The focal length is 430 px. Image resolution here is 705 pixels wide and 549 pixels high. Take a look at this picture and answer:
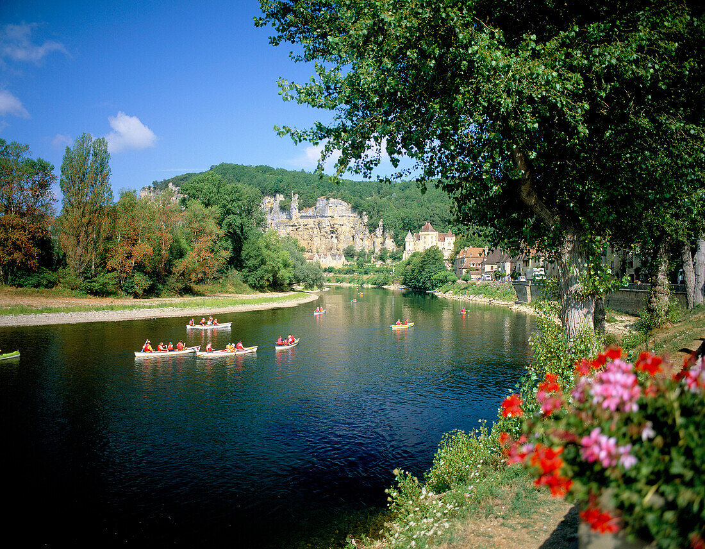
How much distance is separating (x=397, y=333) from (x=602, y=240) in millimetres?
32881

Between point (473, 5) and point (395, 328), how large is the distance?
36.8m

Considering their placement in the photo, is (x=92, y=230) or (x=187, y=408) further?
(x=92, y=230)

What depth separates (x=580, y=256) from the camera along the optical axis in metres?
9.06

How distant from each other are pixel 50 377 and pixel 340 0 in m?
24.0

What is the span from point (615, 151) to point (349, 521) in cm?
1073

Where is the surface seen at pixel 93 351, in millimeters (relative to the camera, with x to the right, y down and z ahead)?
(-17631, 5252, 29047)

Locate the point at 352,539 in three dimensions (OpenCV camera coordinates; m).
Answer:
(-0.01, 6.10, 9.84)

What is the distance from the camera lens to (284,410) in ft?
63.2

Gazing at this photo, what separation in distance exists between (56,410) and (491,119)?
20.4 metres

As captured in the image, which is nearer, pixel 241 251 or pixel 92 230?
pixel 92 230

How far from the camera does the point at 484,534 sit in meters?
6.29

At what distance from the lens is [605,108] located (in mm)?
8680

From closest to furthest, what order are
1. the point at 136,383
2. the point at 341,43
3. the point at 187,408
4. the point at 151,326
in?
the point at 341,43, the point at 187,408, the point at 136,383, the point at 151,326

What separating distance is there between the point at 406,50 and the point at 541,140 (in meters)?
3.66

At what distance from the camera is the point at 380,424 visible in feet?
58.3

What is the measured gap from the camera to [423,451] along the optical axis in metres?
15.1

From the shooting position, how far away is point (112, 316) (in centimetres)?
4434

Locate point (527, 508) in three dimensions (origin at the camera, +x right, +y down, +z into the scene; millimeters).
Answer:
(2696, 3607, 6594)

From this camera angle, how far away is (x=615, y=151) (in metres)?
8.58

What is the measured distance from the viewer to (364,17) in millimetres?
8578

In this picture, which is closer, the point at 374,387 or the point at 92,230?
the point at 374,387

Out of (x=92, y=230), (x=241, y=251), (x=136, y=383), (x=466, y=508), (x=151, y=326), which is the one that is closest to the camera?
(x=466, y=508)
